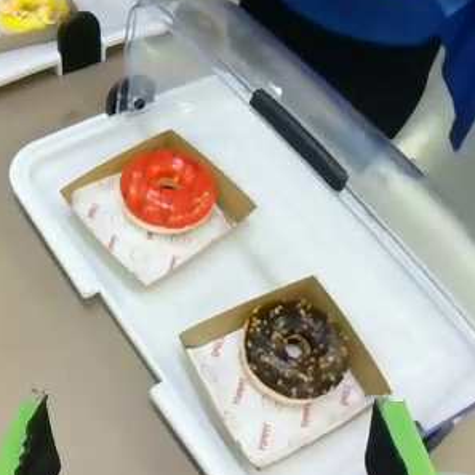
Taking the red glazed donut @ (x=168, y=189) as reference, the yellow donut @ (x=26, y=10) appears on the left side in the photo.
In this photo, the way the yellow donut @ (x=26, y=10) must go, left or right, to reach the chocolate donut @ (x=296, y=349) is right.
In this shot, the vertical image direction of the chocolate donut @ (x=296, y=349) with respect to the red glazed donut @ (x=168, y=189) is down.
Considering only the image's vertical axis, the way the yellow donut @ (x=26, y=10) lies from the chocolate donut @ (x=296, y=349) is up.
